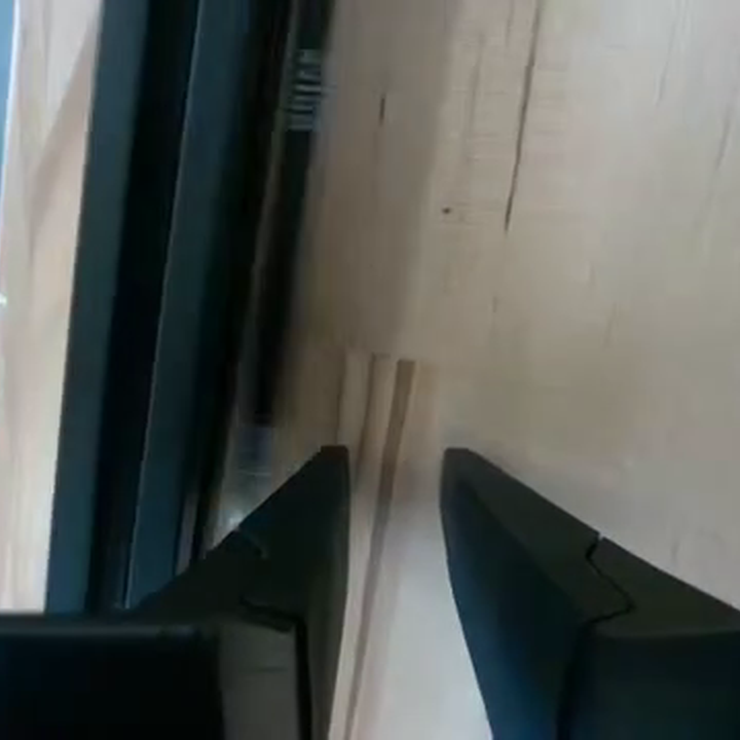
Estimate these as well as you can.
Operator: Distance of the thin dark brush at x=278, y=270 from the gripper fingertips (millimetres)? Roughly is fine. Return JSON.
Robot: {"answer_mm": 42}
